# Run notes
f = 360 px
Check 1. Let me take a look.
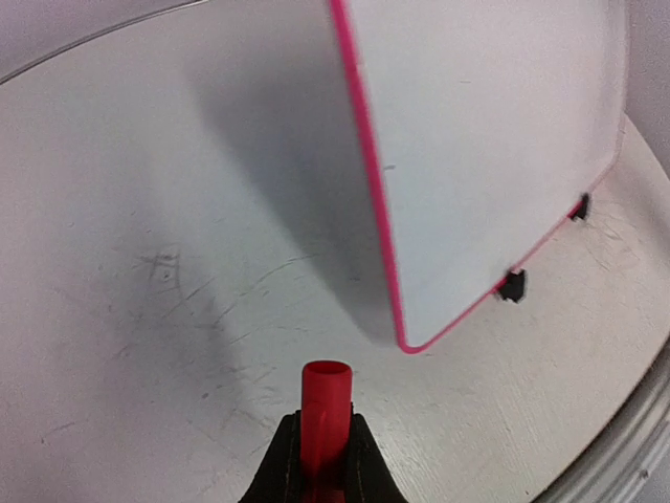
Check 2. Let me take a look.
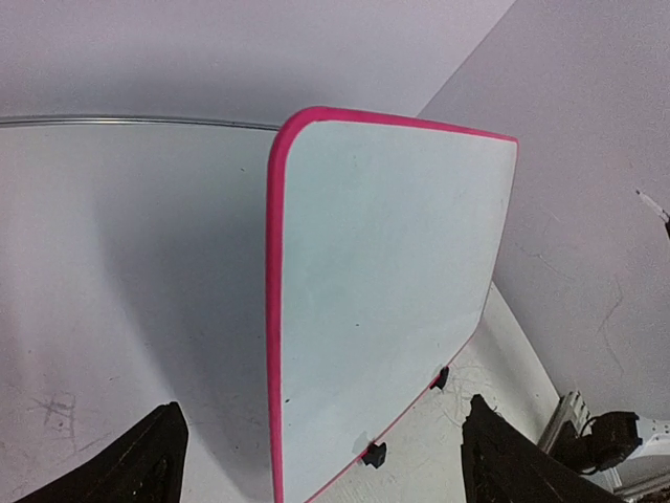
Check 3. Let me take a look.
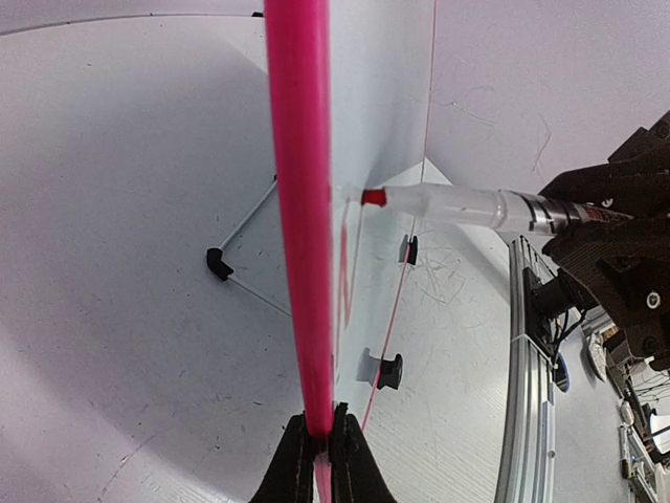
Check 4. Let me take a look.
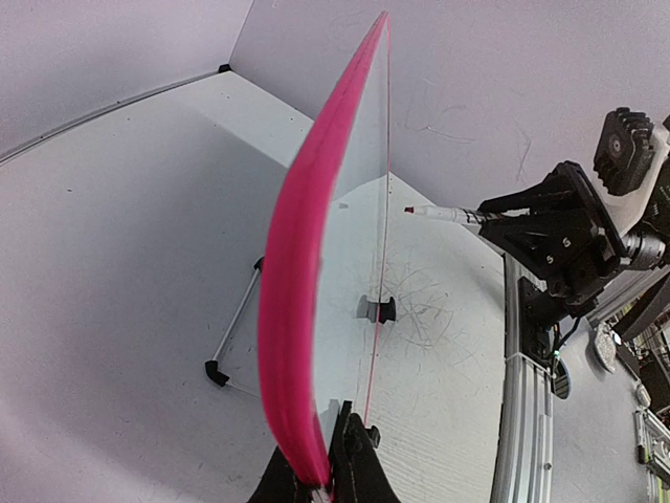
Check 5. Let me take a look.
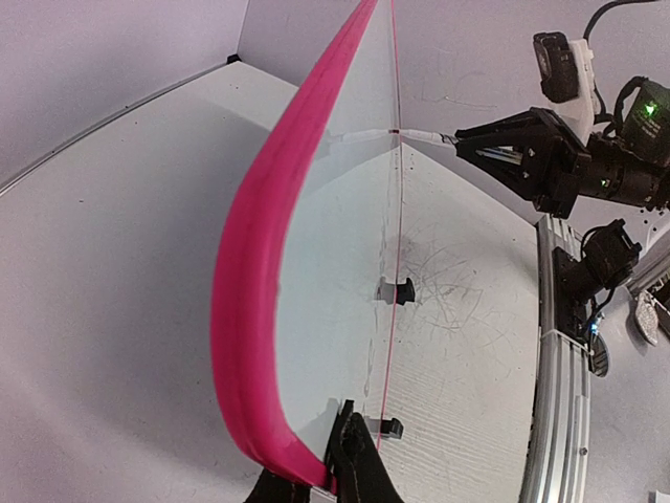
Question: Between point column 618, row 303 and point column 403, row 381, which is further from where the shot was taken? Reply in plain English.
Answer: Between point column 403, row 381 and point column 618, row 303, the one lying at greater depth is point column 618, row 303.

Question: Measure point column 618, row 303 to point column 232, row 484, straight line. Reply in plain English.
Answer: Point column 618, row 303 and point column 232, row 484 are 0.776 m apart.

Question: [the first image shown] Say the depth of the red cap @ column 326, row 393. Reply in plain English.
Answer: The camera is separated from the red cap @ column 326, row 393 by 0.072 m.

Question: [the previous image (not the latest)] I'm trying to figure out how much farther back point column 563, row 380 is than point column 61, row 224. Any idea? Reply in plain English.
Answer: The depth of point column 563, row 380 exceeds that of point column 61, row 224 by 0.201 m.

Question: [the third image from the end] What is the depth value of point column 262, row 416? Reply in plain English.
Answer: The camera sees point column 262, row 416 at a depth of 0.206 m.

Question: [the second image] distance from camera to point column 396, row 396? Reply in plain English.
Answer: The distance from the camera to point column 396, row 396 is 0.319 m.

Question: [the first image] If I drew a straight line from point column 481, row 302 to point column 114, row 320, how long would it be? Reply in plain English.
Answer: Between point column 481, row 302 and point column 114, row 320, the distance is 0.315 m.

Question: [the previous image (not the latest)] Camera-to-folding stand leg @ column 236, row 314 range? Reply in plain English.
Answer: Measured from the camera, the folding stand leg @ column 236, row 314 is 0.345 m away.

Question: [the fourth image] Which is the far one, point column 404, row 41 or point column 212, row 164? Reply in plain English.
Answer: Of point column 404, row 41 and point column 212, row 164, the camera is farther from point column 404, row 41.

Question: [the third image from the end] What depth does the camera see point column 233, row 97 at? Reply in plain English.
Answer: The distance from the camera to point column 233, row 97 is 0.397 m.

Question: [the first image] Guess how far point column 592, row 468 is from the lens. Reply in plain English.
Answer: Point column 592, row 468 sits 0.238 m from the camera.

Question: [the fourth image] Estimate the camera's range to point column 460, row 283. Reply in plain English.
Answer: In camera coordinates, point column 460, row 283 has a depth of 0.559 m.

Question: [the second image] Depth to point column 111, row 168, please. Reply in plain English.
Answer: Point column 111, row 168 lies at roughly 0.379 m from the camera.

